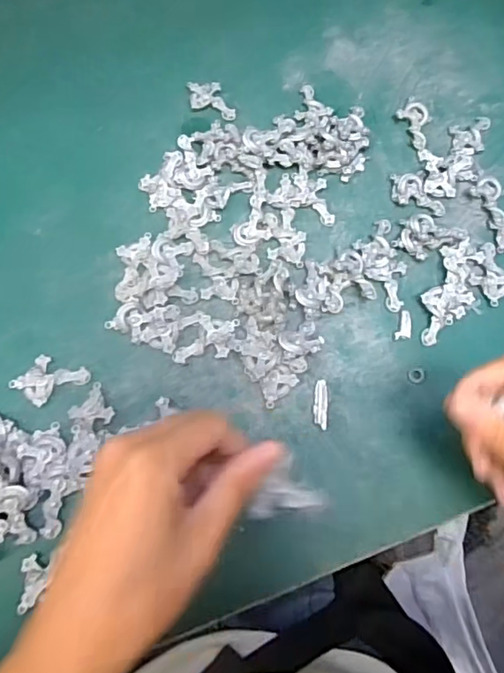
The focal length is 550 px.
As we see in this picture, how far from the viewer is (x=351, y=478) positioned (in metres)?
0.401

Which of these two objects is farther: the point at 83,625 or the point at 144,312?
the point at 144,312

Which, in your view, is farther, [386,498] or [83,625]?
[386,498]

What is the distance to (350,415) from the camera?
408mm

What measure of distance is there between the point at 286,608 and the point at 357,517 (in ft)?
0.538

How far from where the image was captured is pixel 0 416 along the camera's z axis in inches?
15.90

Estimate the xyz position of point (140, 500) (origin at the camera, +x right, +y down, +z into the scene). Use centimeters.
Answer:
(-4.3, 6.1, 23.9)

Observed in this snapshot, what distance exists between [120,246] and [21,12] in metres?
0.265

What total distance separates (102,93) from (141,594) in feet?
1.294

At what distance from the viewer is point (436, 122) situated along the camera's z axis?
454 millimetres

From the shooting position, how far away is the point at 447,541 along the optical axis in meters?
0.753

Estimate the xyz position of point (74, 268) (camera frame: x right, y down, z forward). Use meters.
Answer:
(-0.137, -0.055, 0.438)

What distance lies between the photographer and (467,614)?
71.3 centimetres

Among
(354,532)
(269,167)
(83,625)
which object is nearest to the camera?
(83,625)

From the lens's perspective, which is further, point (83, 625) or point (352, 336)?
point (352, 336)

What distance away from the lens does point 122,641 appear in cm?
23.7

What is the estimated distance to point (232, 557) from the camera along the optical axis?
39.4 cm

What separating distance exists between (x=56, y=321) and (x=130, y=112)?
187mm

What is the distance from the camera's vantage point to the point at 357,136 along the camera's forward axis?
1.437 ft

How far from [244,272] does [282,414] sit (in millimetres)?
105

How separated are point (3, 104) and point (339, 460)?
40.1 cm

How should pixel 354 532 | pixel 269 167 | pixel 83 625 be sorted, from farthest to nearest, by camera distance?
pixel 269 167 > pixel 354 532 > pixel 83 625

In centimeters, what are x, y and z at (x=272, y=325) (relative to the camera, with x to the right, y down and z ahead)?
(1.6, -1.1, 41.4)
